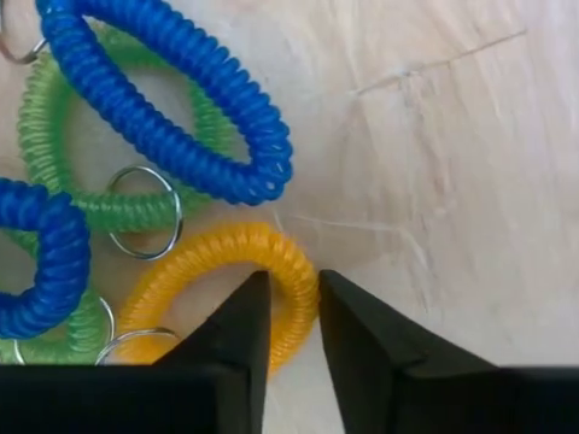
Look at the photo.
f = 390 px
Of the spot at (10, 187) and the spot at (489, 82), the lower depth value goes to the spot at (10, 187).
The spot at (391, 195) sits 94 mm from the camera.
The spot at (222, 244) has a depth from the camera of 89 mm.
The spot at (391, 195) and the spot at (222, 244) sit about 41 mm from each other.
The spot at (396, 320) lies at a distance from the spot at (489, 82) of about 60 mm.
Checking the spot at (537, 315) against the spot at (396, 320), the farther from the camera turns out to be the spot at (537, 315).
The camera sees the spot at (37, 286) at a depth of 77 mm.
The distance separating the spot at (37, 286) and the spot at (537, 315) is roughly 128 mm.
